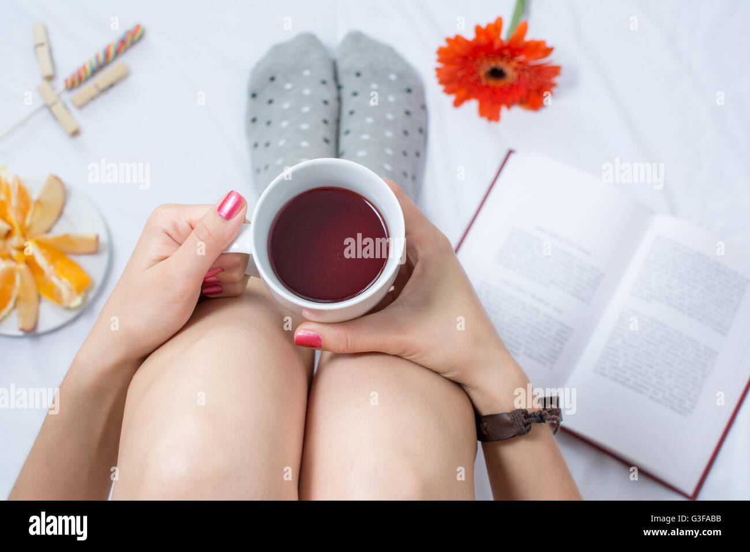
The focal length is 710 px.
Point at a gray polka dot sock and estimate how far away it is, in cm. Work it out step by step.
Position in the image: (381, 112)
Edges: (357, 30), (412, 199)
Apparent size = sqrt((412 - 357)^2 + (199 - 30)^2) = 178 px
True size ≈ 15.7 cm
Distance = focal length * true size / apparent size = 710 * 15.7 / 178 = 62.6 cm
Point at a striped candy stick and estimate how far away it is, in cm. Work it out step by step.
Position in the image: (104, 58)
Edges: (64, 88), (142, 28)
Apparent size = sqrt((142 - 64)^2 + (88 - 28)^2) = 98 px
True size ≈ 8.6 cm
Distance = focal length * true size / apparent size = 710 * 8.6 / 98 = 62.3 cm
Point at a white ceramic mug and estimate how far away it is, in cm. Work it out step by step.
Position in the image: (303, 184)
Edges: (280, 302), (363, 167)
Apparent size = sqrt((363 - 280)^2 + (302 - 167)^2) = 158 px
True size ≈ 8.3 cm
Distance = focal length * true size / apparent size = 710 * 8.3 / 158 = 37.3 cm
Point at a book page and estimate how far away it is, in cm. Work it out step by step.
Position in the image: (550, 259)
Edges: (535, 385), (562, 164)
Apparent size = sqrt((562 - 535)^2 + (385 - 164)^2) = 223 px
True size ≈ 18.0 cm
Distance = focal length * true size / apparent size = 710 * 18.0 / 223 = 57.3 cm
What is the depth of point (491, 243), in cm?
58.9
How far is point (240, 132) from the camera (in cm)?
63.5
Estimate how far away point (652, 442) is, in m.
0.557
